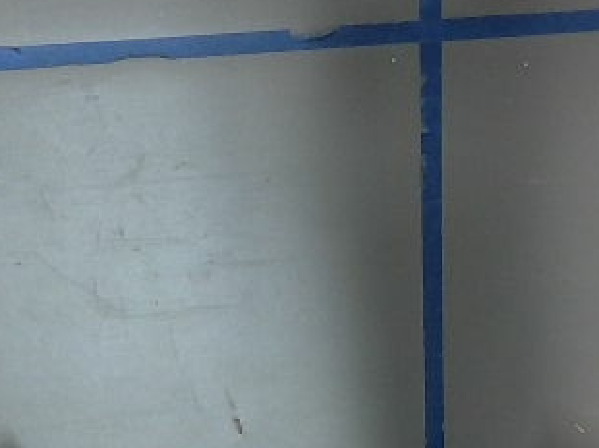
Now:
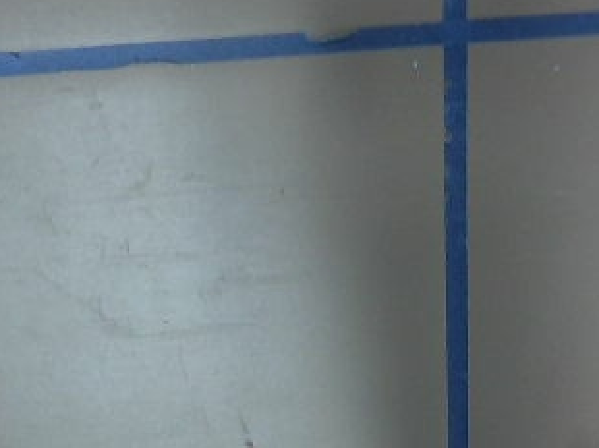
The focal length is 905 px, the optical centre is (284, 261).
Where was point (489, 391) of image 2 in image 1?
[464, 370]
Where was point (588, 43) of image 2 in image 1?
[555, 41]
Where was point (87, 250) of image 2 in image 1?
[83, 234]
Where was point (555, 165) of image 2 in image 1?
[525, 155]
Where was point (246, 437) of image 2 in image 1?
[233, 414]
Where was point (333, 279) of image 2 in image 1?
[316, 263]
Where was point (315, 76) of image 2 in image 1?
[299, 70]
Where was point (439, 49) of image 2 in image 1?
[415, 46]
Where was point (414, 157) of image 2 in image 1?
[392, 147]
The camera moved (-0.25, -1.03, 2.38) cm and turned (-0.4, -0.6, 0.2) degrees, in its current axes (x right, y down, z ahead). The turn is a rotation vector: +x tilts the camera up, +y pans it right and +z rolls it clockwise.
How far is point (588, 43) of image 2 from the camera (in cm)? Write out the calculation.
Same point in image 1: (555, 41)
Lens distortion: small
Corrected for the turn = (555, 41) rotated by (0.4, 0.6, -0.2) degrees = (565, 33)
Shift in x = 565 - 588 = -23 px
Pixels from centre = 565 - 284 = 281 px
Depth = (focal length × move right - pixels from centre × move ahead) / shift = (905 × (-0.25) - 281 × 2.38) / (-23) = (-226.25 - 668.78) / (-23) = -895.03 / (-23) = 38.9 cm
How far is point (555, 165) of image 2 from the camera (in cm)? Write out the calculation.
Same point in image 1: (525, 155)
Lens distortion: small
Corrected for the turn = (525, 155) rotated by (0.4, 0.6, -0.2) degrees = (535, 147)
Shift in x = 535 - 555 = -20 px
Pixels from centre = 535 - 284 = 251 px
Depth = (focal length × move right - pixels from centre × move ahead) / shift = (905 × (-0.25) - 251 × 2.38) / (-20) = (-226.25 - 597.38) / (-20) = -823.63 / (-20) = 41.2 cm
